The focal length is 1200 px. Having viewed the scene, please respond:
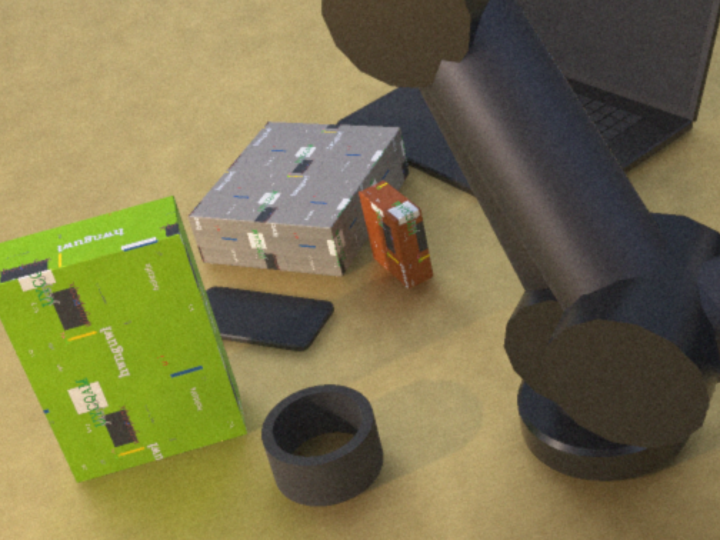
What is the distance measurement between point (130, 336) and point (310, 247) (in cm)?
28.7

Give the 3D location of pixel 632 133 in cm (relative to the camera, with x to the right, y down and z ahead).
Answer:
(30.2, -15.1, 132.5)

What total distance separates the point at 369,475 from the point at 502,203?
0.297 meters

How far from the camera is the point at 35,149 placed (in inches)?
62.87

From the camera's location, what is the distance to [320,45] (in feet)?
5.542

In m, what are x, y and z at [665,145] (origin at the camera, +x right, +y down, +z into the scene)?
(0.334, -0.137, 1.307)

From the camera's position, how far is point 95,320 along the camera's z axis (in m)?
0.968

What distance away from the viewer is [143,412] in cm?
102.9

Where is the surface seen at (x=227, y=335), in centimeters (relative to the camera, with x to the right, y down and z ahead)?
(-13.0, 6.4, 117.7)

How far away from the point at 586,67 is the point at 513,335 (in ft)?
2.045

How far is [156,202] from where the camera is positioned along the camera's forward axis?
98.6cm

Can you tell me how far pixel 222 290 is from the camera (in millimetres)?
1238

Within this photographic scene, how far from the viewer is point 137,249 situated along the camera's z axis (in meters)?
0.939

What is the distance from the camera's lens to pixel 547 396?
0.924m

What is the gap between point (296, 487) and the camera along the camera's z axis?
0.975 meters
